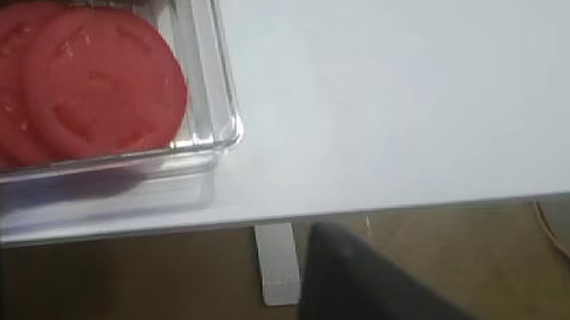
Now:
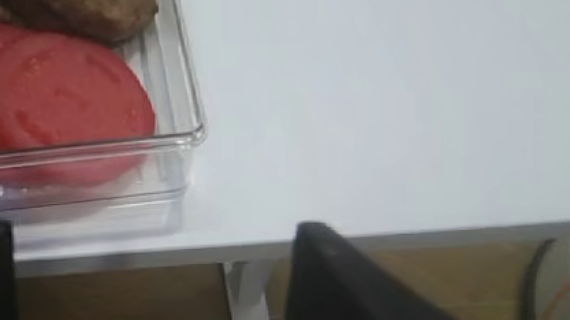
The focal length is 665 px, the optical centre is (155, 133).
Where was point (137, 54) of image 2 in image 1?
[166, 8]
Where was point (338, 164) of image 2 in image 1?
[365, 132]
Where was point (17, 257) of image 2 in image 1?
[62, 234]
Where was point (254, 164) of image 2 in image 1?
[283, 134]
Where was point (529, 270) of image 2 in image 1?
hidden
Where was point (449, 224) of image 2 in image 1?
[467, 196]
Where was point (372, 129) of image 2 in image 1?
[402, 92]
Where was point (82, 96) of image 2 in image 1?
[115, 76]
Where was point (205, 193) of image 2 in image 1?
[235, 166]
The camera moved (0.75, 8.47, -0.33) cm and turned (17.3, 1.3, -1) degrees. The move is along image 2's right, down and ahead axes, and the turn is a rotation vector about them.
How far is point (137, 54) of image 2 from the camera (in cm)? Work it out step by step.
In image 1: (166, 8)
Lens distortion: small
With the camera's turn undone = (166, 8) rotated by (-17.3, -1.3, 1) degrees = (151, 211)
Parallax in y = 211 - 54 = 157 px
Pixels from centre = 211 - 133 = 78 px
Depth = (focal length * move down - pixels from centre * move ahead) / parallax = (665 * 8.47 - 78 * (-0.33)) / 157 = (5632.55 - (-25.74)) / 157 = 5658.29 / 157 = 36.0 cm
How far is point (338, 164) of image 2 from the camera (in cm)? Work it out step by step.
In image 1: (365, 132)
Lens distortion: small
With the camera's turn undone = (365, 132) rotated by (-17.3, -1.3, 1) degrees = (356, 342)
Parallax in y = 342 - 164 = 178 px
Pixels from centre = 342 - 133 = 209 px
Depth = (focal length * move down - pixels from centre * move ahead) / parallax = (665 * 8.47 - 209 * (-0.33)) / 178 = (5632.55 - (-68.97)) / 178 = 5701.52 / 178 = 32.0 cm
